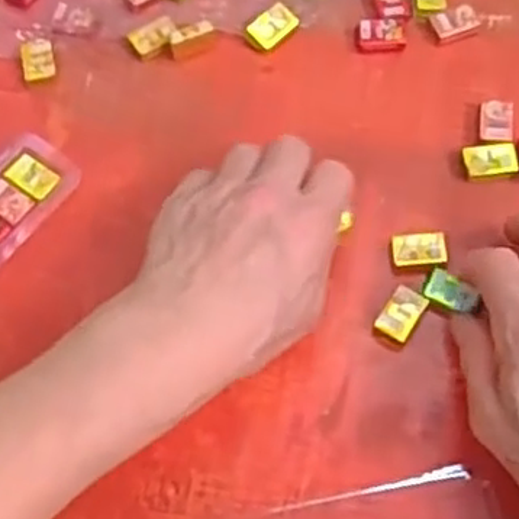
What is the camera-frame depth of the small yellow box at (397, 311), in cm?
40.7
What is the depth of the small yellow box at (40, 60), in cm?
47.2
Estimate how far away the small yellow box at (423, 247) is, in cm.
41.9
